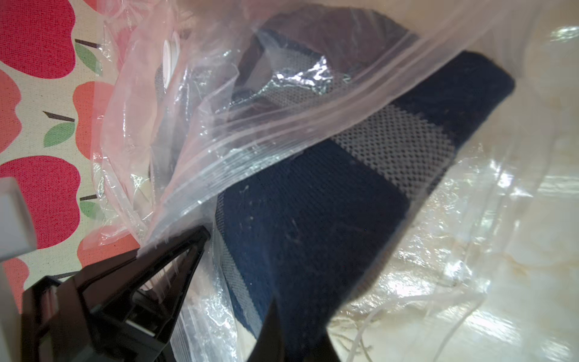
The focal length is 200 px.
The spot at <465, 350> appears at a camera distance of 16.6 centimeters.
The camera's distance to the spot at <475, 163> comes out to 16.0 centimeters.
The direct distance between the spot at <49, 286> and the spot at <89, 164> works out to 52.9 centimeters.
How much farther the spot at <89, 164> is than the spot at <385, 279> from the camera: 29.7 centimeters.
